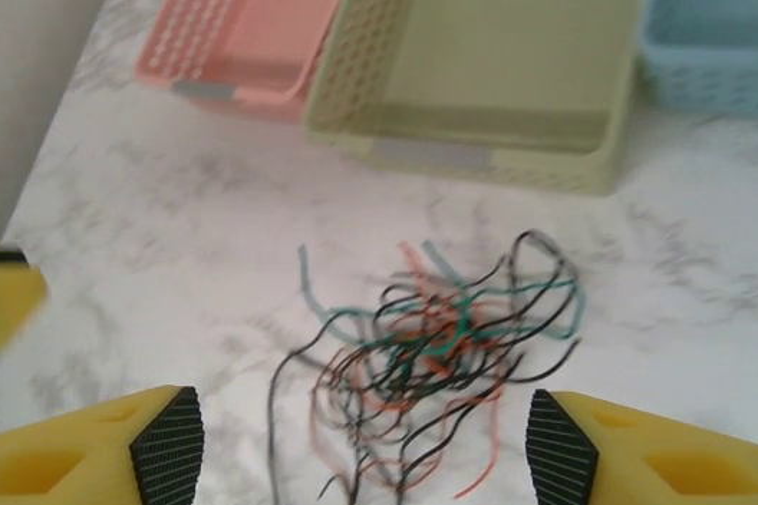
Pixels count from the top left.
- If you counted objects on each side of the photo's vertical midline, which side's count, right or left, would leave out the blue basket seen at column 730, row 17?
= left
- The blue basket seen at column 730, row 17 lands on which side, right or left, if the image is flipped top-to-bottom?
= right
